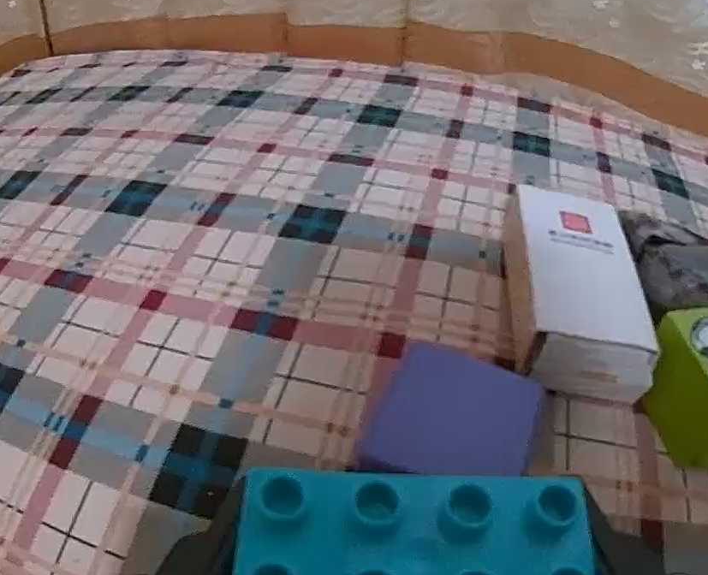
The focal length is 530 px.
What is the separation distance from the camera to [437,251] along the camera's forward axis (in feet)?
0.634

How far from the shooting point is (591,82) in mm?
317

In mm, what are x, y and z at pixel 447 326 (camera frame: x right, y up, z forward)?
(30, -12, 166)

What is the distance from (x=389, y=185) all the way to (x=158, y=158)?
113 millimetres

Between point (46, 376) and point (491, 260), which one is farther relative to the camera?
point (491, 260)

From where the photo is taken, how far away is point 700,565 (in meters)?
0.106

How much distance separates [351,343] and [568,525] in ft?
0.308

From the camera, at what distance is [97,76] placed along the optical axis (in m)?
0.333

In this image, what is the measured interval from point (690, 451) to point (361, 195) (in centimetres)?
15.8

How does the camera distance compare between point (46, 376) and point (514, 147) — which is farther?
point (514, 147)

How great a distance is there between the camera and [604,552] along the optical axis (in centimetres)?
7.4

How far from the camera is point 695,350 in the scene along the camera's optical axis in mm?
123

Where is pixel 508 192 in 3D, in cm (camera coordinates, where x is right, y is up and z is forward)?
(6.9, 4.4, 22.8)

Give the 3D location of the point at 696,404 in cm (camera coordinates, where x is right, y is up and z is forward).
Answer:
(9.6, -3.1, 12.1)

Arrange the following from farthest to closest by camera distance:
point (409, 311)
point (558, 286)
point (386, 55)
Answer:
point (386, 55)
point (409, 311)
point (558, 286)

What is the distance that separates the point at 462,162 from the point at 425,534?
0.198m

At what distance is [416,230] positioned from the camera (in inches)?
7.96

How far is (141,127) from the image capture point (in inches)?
10.46

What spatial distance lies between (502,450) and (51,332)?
0.148 m

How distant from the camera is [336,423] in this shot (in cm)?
13.9

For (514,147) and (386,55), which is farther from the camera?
(386,55)

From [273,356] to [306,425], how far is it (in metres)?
0.026

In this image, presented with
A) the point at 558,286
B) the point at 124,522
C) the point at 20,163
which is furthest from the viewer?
the point at 20,163
